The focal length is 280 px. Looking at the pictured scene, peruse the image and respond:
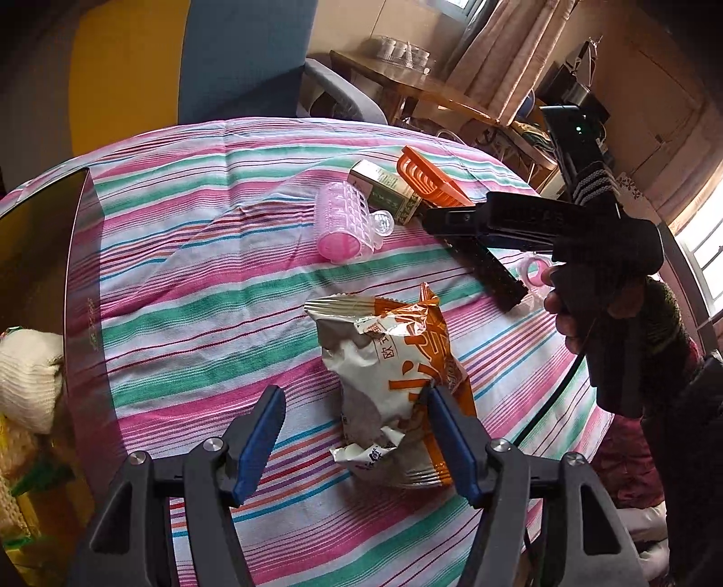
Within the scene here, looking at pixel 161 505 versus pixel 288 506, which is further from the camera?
pixel 288 506

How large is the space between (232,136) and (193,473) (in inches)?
13.19

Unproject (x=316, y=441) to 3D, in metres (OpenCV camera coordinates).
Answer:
(-0.021, 0.068, 0.139)

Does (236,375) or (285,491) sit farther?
(236,375)

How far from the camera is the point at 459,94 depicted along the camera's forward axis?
2.629 feet

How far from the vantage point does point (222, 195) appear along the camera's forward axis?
0.208 meters

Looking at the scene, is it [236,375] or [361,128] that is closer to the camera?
[236,375]

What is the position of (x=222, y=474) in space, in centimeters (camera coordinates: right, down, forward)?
(-3.9, 4.7, 6.5)

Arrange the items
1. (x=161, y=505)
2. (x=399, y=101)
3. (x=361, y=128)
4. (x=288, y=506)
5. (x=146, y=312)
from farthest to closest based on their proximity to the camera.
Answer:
(x=399, y=101) > (x=361, y=128) > (x=146, y=312) > (x=288, y=506) > (x=161, y=505)

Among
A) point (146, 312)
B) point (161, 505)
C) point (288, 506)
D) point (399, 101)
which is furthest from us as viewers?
point (399, 101)

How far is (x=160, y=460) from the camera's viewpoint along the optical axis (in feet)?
0.215

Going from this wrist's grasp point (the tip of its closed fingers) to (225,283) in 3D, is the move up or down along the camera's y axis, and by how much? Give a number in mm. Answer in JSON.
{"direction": "up", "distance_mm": 56}

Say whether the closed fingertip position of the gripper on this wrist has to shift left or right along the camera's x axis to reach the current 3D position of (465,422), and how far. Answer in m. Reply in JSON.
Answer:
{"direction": "right", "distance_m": 0.040}

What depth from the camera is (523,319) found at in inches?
9.54

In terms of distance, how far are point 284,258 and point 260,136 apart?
195mm

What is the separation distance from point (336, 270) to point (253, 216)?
0.082 meters

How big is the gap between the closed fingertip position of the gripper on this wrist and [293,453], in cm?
5.0

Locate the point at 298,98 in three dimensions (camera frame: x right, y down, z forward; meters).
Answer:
(-0.179, -0.678, 0.659)

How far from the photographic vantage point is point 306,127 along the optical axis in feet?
0.992

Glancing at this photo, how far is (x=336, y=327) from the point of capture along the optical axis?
13.0 centimetres

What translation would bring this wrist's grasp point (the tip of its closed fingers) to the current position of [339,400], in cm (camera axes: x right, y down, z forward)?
(-0.9, 1.4, 2.4)

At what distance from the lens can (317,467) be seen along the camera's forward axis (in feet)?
0.432

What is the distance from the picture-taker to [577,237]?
0.353ft

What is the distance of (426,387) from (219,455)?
0.300 ft

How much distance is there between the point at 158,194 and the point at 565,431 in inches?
17.11

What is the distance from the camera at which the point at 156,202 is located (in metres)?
0.184

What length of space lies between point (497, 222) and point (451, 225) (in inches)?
1.54
